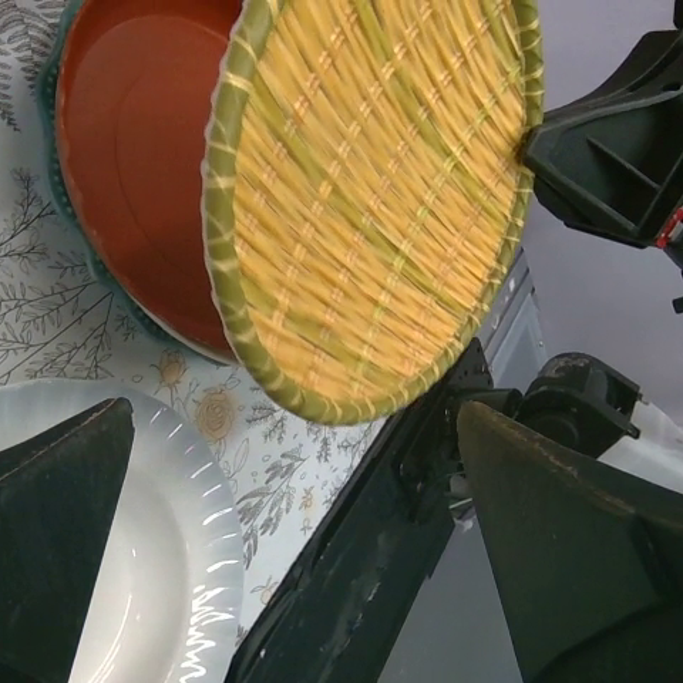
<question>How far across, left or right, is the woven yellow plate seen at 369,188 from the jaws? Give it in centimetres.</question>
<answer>2.5 right</answer>
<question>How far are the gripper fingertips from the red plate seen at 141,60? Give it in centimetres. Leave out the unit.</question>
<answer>18.3</answer>
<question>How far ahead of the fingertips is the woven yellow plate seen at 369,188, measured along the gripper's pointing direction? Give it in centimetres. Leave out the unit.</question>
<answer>8.7</answer>
